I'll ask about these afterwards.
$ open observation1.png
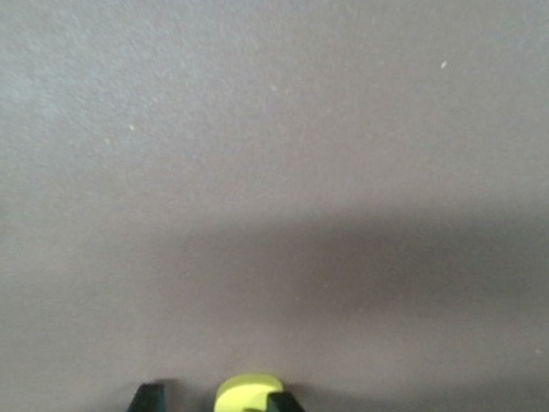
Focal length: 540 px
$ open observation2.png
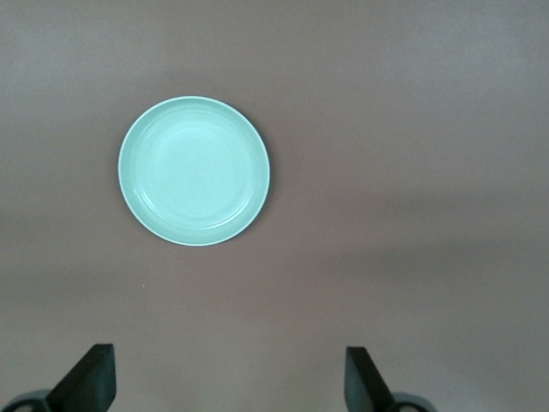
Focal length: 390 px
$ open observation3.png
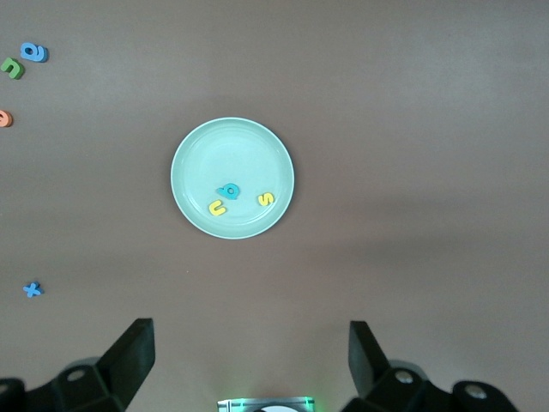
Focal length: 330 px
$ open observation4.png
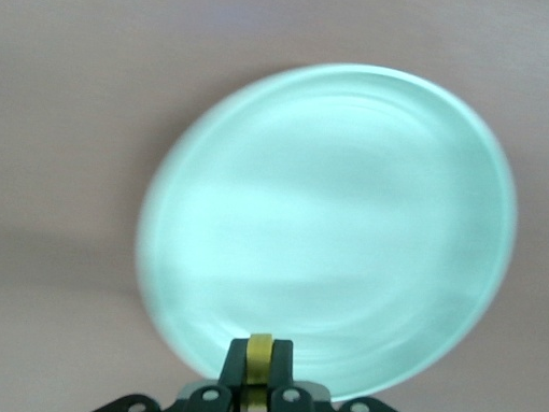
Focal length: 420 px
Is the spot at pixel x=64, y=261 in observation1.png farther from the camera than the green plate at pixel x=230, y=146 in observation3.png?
no
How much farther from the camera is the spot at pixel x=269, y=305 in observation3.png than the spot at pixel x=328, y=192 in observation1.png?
0.468 m
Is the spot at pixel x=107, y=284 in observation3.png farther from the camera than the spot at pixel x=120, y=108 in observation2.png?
yes
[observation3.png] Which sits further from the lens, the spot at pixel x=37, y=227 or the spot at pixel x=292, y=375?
the spot at pixel x=292, y=375
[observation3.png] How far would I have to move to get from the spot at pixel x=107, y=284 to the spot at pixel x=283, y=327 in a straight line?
0.335 m
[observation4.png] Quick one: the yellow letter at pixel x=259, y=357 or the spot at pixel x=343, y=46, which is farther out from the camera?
the spot at pixel x=343, y=46
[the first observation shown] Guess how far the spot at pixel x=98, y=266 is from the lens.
0.155 m
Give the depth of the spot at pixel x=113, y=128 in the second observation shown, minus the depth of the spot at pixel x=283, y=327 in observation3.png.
-0.115 m
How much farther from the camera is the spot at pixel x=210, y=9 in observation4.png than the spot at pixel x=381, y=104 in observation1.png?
0.044 m
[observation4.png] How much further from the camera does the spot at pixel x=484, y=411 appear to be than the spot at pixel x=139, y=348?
0.055 m
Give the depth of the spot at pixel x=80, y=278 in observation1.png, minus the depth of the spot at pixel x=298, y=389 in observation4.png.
0.036 m
